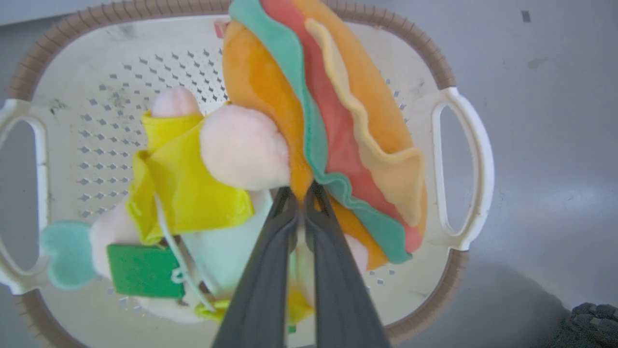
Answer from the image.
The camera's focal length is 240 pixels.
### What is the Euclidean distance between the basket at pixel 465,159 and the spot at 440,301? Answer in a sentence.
That's roughly 24.9 centimetres.

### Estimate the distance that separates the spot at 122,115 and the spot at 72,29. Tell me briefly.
Straight line: 9.5 centimetres.

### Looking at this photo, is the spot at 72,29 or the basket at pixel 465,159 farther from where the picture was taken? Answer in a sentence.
The basket at pixel 465,159 is more distant.

